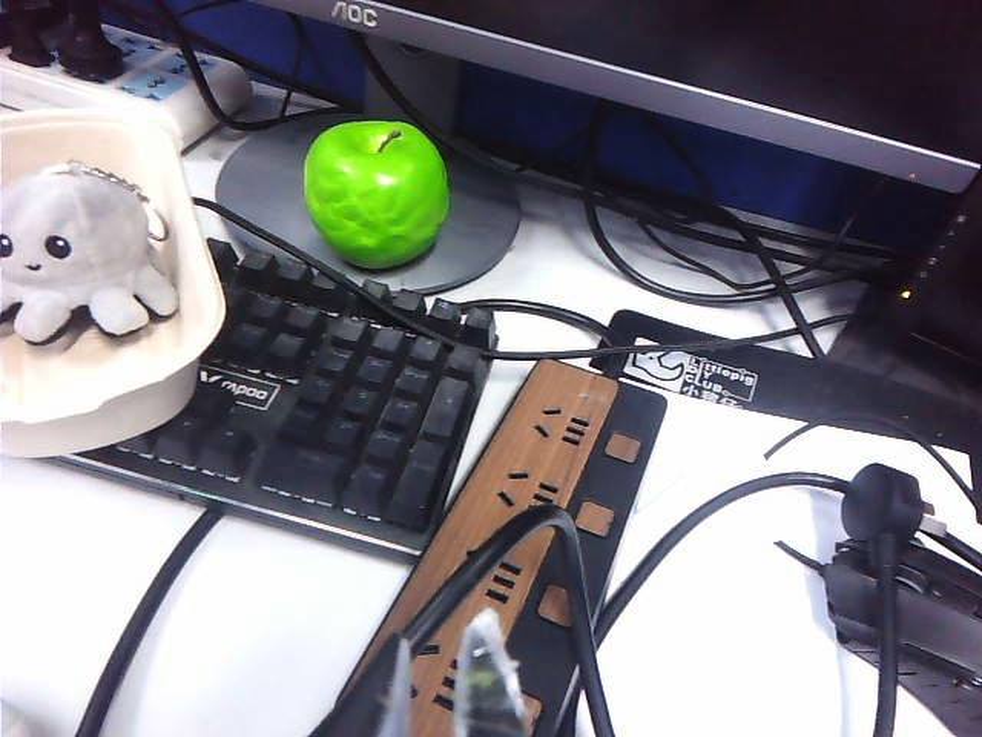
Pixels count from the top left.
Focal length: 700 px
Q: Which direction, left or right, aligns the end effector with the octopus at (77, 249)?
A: left
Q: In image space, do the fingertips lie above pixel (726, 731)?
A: yes
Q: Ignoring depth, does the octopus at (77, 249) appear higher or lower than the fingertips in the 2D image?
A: higher
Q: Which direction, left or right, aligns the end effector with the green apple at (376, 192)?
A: left
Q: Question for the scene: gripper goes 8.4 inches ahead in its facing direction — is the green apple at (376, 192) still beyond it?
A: yes
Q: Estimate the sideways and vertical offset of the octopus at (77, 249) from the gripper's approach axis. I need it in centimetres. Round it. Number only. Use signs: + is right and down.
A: [-17, 3]
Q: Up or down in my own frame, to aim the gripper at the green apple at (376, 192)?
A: down
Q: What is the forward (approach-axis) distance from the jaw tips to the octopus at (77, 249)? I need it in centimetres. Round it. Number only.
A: 20
